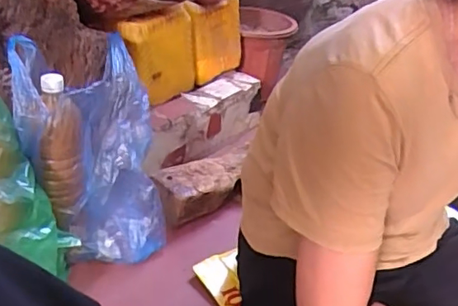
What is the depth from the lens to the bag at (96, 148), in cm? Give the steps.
Edges: (108, 34), (139, 262)
Real size across the line of sight ≈ 35.8 cm
Apparent size = √((139 - 108)² + (262 - 34)²) = 230 px
Focal length ≈ 540 px
Depth = focal length · real size / apparent size = 540 · 35.8 / 230 = 84.1 cm
